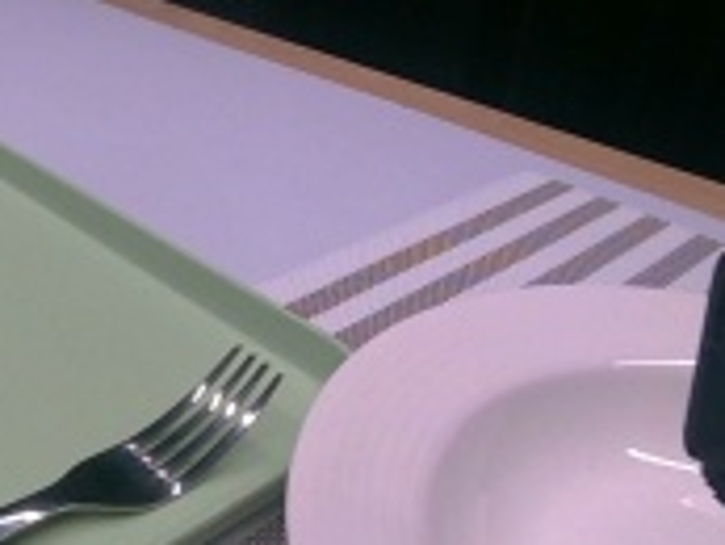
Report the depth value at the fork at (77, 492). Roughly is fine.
0.21 meters
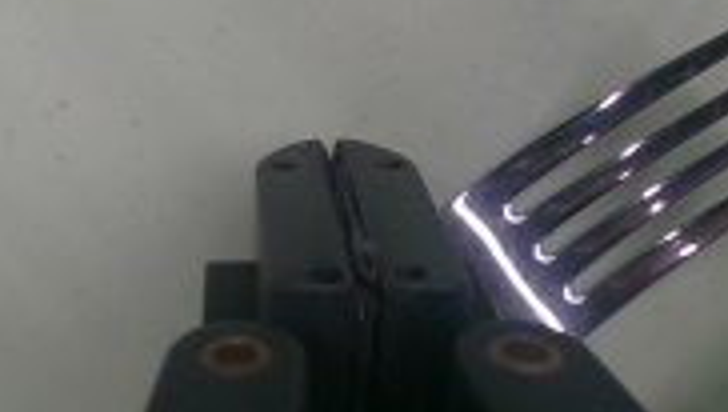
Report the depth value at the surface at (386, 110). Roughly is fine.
0.12 meters
